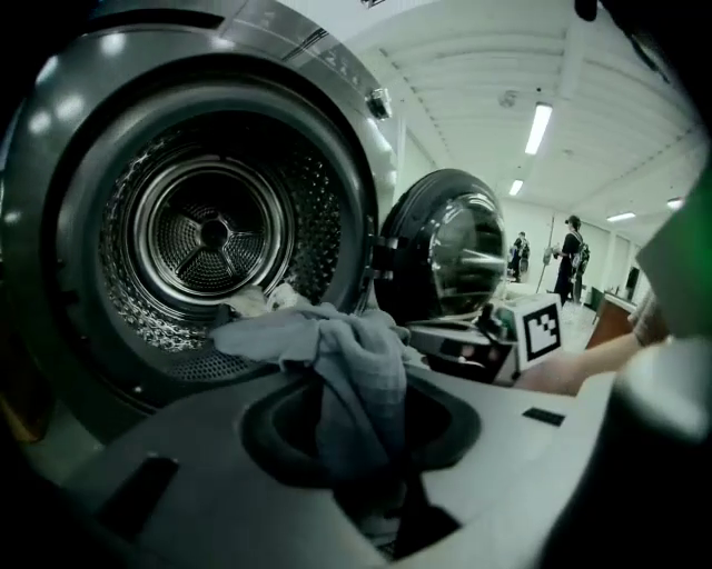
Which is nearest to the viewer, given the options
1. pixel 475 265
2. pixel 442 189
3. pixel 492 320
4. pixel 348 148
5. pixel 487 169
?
pixel 492 320

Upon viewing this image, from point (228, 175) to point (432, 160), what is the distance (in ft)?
12.80

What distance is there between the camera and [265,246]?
61.0cm

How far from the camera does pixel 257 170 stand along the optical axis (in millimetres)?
468

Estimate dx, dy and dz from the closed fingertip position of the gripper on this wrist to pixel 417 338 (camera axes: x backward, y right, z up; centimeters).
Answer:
(-8.0, 6.6, -1.3)

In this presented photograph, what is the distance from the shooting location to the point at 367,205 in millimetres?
302

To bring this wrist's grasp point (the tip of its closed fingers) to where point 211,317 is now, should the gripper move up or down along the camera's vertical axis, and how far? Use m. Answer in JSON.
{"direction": "down", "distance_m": 0.064}

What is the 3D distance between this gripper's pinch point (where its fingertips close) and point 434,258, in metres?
0.26

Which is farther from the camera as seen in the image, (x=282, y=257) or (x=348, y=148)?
(x=282, y=257)

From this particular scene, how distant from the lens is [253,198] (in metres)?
0.52

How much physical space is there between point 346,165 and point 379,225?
137 mm

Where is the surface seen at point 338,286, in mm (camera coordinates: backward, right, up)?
(-362, -38, -7)

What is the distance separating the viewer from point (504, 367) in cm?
12.5

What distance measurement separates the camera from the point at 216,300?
1.589 ft

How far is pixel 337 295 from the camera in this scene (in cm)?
35.7

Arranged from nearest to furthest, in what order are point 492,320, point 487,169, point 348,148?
point 492,320
point 348,148
point 487,169

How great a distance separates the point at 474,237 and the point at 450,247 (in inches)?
4.15

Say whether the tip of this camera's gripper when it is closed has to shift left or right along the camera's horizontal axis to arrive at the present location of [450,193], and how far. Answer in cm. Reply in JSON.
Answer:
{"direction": "right", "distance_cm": 19.0}

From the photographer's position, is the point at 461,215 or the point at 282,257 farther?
the point at 282,257

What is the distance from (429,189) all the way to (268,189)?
542 mm

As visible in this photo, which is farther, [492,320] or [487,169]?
[487,169]

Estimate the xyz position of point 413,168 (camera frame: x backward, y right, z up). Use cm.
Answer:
(-237.4, 93.5, 189.5)

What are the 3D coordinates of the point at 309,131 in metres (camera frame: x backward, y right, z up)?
(-0.172, -0.061, 0.200)

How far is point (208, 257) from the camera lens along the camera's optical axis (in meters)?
0.45

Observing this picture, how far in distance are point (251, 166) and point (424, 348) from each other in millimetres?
697

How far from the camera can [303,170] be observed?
1.510ft

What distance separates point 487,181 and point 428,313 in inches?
219.59
